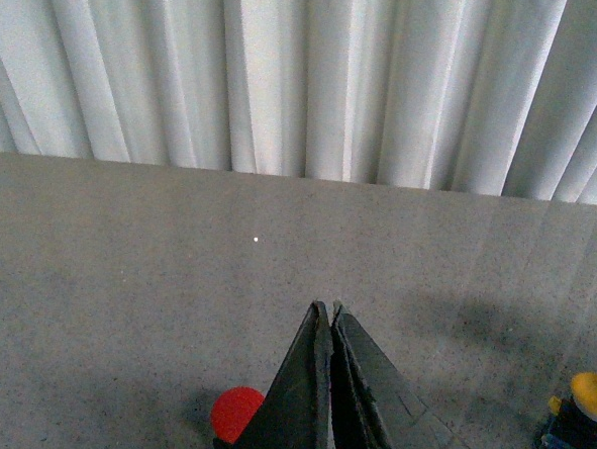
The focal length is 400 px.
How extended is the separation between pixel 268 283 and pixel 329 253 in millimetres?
102

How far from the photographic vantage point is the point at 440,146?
689 mm

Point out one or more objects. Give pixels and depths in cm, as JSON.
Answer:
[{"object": "red cap", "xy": [235, 414], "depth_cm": 25.3}]

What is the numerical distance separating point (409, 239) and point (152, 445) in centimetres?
40.8

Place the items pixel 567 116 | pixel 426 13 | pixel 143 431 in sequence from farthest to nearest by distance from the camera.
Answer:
pixel 567 116 → pixel 426 13 → pixel 143 431

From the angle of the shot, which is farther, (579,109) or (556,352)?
(579,109)

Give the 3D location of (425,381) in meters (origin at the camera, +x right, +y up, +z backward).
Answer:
(0.115, -0.143, -0.365)

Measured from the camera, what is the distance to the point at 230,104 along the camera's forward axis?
66.7cm

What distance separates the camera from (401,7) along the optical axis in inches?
22.64

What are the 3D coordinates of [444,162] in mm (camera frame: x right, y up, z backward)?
(257, 109, -712)

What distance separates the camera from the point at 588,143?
24.50 inches

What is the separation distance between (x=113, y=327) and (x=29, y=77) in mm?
520

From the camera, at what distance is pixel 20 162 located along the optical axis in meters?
0.78

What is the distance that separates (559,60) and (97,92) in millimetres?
718

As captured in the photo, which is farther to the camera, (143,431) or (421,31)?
(421,31)

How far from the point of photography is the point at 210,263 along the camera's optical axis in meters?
0.51

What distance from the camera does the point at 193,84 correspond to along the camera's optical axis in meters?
0.67

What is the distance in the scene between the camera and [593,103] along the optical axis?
58.2 centimetres
